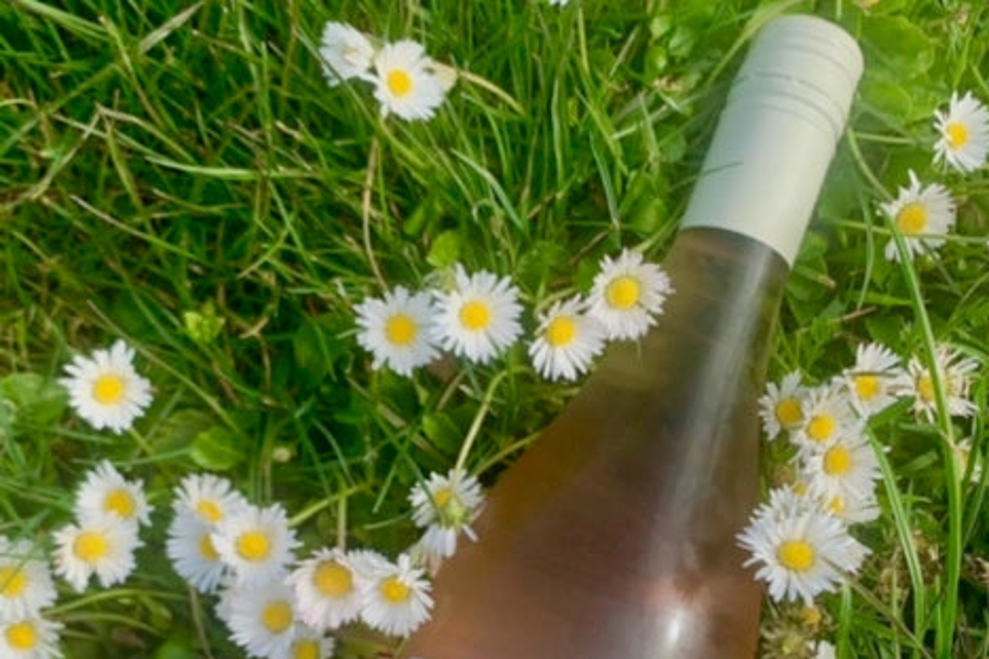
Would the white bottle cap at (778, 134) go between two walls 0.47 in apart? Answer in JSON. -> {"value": false}
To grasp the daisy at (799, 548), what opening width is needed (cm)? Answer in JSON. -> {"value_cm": 2.6}
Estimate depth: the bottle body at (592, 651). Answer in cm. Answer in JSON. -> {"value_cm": 54.6}
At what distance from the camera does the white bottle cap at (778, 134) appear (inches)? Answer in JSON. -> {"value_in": 20.8}
